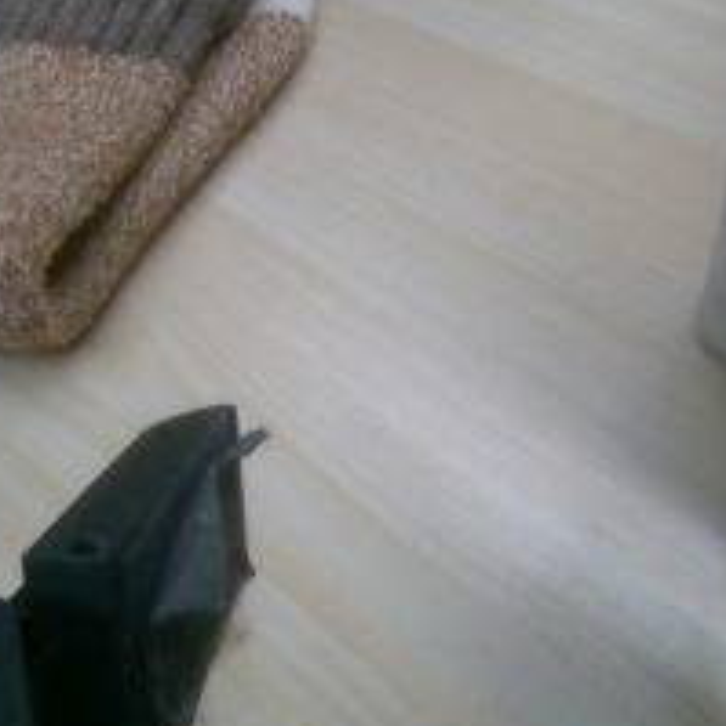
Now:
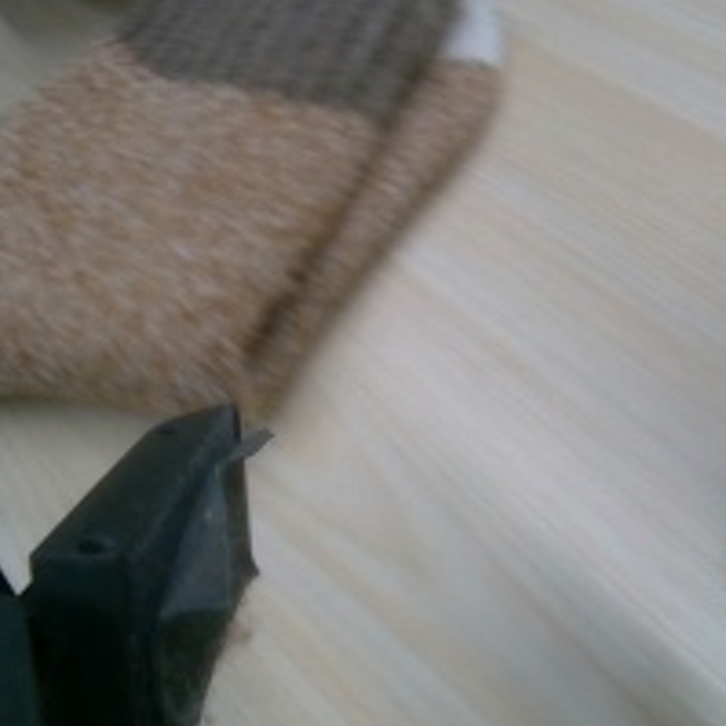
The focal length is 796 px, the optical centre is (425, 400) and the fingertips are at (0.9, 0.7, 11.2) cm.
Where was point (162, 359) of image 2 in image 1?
out of view
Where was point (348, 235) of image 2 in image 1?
[157, 172]
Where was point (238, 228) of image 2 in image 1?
[40, 165]
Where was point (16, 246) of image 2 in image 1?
out of view
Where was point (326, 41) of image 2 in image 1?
out of view
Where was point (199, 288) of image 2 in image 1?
out of view
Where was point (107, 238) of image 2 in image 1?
out of view
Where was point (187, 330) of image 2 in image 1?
out of view
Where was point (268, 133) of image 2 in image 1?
[74, 83]
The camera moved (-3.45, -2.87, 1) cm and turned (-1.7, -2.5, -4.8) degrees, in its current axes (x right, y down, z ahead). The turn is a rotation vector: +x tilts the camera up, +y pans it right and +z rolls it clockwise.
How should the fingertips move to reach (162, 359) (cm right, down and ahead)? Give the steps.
Same point in image 1: out of view, so can't triangulate
Depth ≈ 15.8 cm
Right of the camera = (x - centre x) × depth / focal length = (162 - 425) × 15.8 / 796 = -5.2 cm
Down from the camera = (y - centre y) × depth / focal length = (359 - 400) × 15.8 / 796 = -0.8 cm
Offset = (right, down, depth) - fingertips = (-5.2, -0.8, 15.8) - (0.9, 0.7, 11.2) = (-6.1, -1.5, 4.6) cm
Between the fingers? no
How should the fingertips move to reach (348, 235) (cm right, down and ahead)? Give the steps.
Same point in image 1: (157, 172)
Lens distortion: small
With the camera's turn undone = (157, 172) rotated by (1.7, 2.5, 4.8) degrees = (214, 129)
Disparity in x = 214 - 348 = -134 px
Pixels from centre = 214 - 425 = -211 px
Depth = (focal length × move right - pixels from centre × move ahead) / disparity = (796 × (-3.45) - (-211) × 1) / (-134) = (-2746.2 - (-211)) / (-134) = -2535.2 / (-134) = 18.9 cm
Right of the camera = (x - centre x) × depth / focal length = (348 - 425) × 18.9 / 796 = -1.8 cm
Down from the camera = (y - centre y) × depth / focal length = (235 - 400) × 18.9 / 796 = -3.9 cm
Offset = (right, down, depth) - fingertips = (-1.8, -3.9, 18.9) - (0.9, 0.7, 11.2) = (-2.7, -4.6, 7.7) cm
Between the fingers? no
